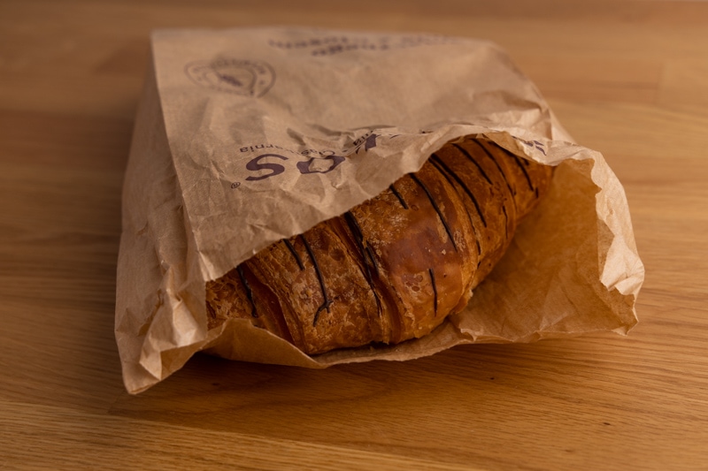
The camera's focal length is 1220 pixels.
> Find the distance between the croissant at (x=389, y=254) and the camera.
Close to 45.8 centimetres.
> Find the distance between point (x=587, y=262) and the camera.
Close to 48.8 centimetres.
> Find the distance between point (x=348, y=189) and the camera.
Close to 45.1 centimetres.
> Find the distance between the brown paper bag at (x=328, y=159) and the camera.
Close to 46.9 centimetres.
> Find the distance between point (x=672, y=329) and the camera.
Close to 49.3 centimetres.
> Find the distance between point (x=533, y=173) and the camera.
Close to 50.9 centimetres.
